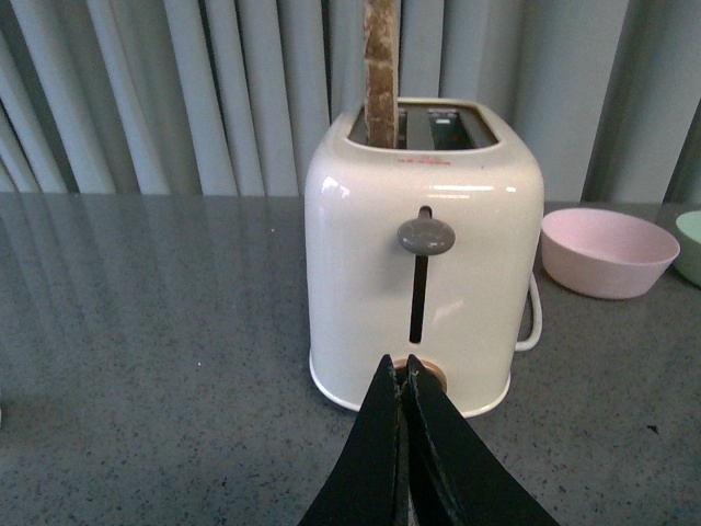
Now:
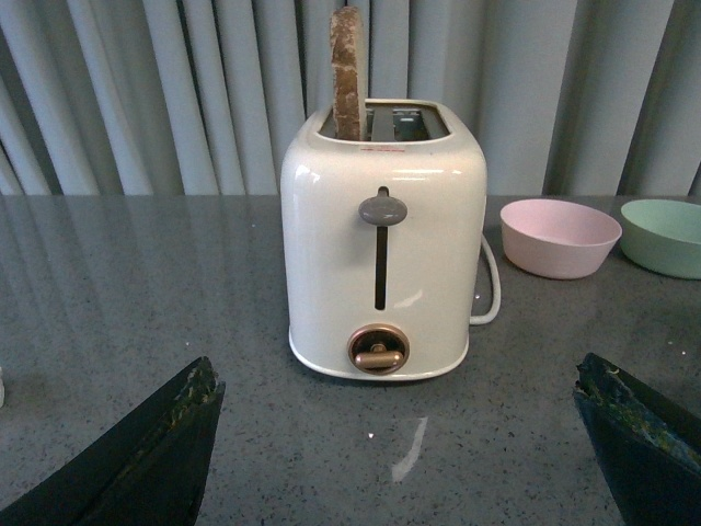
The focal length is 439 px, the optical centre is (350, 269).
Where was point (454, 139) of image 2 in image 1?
[504, 149]
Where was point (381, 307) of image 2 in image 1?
[416, 340]
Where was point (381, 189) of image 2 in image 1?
[423, 209]
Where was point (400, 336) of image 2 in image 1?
[436, 373]
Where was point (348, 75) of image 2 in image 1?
[383, 72]
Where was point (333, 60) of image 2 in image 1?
[366, 56]
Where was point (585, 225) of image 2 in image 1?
[637, 240]
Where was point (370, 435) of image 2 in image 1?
hidden
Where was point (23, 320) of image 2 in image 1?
[29, 331]
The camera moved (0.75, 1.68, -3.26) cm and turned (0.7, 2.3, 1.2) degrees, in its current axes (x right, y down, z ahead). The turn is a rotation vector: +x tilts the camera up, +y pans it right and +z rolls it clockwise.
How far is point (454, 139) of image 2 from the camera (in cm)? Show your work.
Same point in image 1: (504, 149)
Lens distortion: small
Without the rotation = (504, 149) rotated by (-0.7, -2.3, -1.2) degrees = (482, 153)
Parallax in x = 482 - 454 = 28 px
Pixels from centre = 482 - 350 = 132 px
Depth = (focal length · move right - pixels from centre · move ahead) / parallax = (439 · 0.75 - 132 · (-3.26)) / 28 = (329.25 - (-430.32)) / 28 = 759.57 / 28 = 27.1 cm
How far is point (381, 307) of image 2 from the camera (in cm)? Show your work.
Same point in image 1: (416, 340)
Lens distortion: small
Without the rotation = (416, 340) rotated by (-0.7, -2.3, -1.2) degrees = (400, 344)
Parallax in y = 344 - 307 = 37 px
Pixels from centre = 344 - 269 = 75 px
Depth = (focal length · move down - pixels from centre · move ahead) / parallax = (439 · 1.68 - 75 · (-3.26)) / 37 = (737.52 - (-244.5)) / 37 = 982.02 / 37 = 26.5 cm
